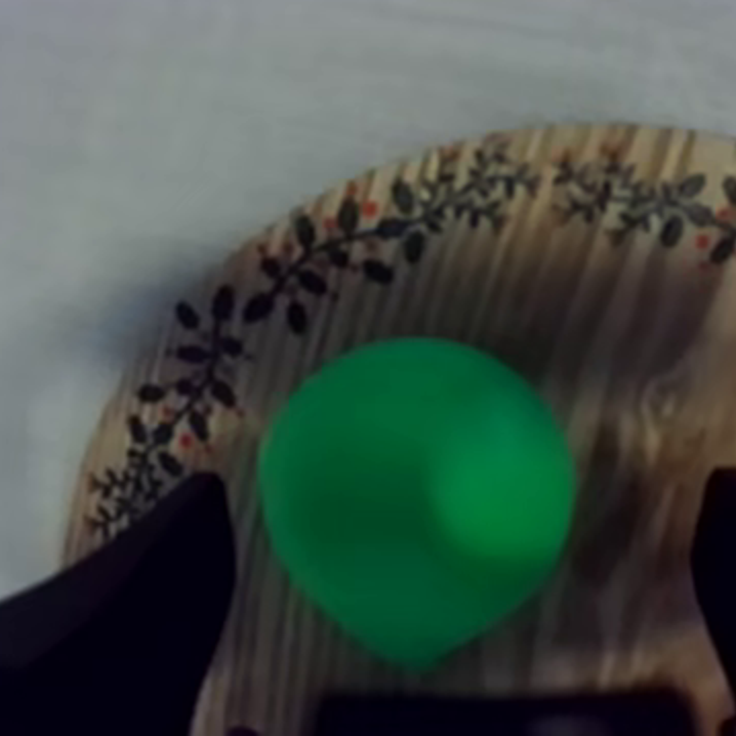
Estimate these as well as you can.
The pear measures 7 centimeters across.
